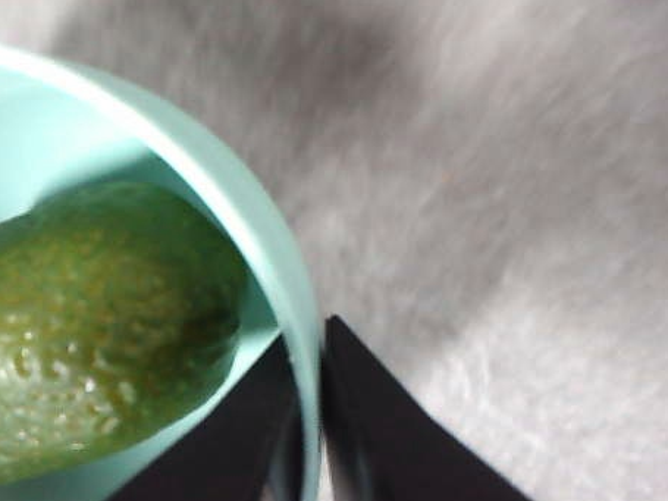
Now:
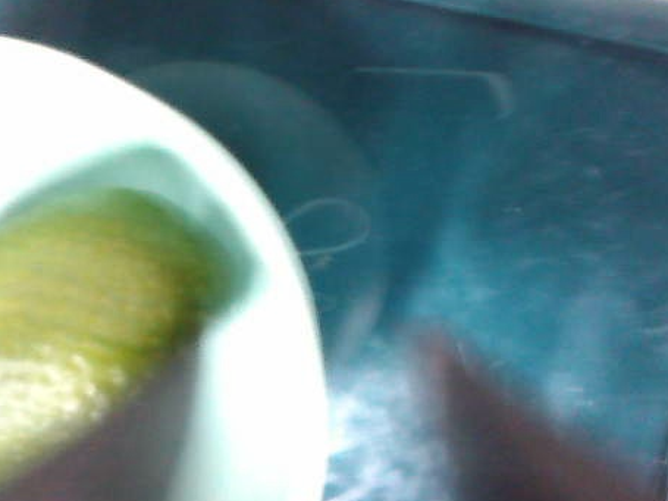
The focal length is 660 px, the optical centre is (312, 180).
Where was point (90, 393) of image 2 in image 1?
moved
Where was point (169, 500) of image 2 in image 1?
on the gripper
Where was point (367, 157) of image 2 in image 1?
out of view
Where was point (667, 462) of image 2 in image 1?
out of view
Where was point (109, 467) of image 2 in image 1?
on the gripper
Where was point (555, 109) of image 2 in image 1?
out of view
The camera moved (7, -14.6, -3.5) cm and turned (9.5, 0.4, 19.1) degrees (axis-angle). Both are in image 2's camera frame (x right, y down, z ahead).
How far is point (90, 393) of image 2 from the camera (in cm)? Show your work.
Match in image 1: it moved, so can't triangulate
Depth ~ 10.1 cm
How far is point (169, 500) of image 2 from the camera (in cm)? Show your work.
Match in image 1: it moves with the camera, so can't triangulate
Depth ~ 8.5 cm
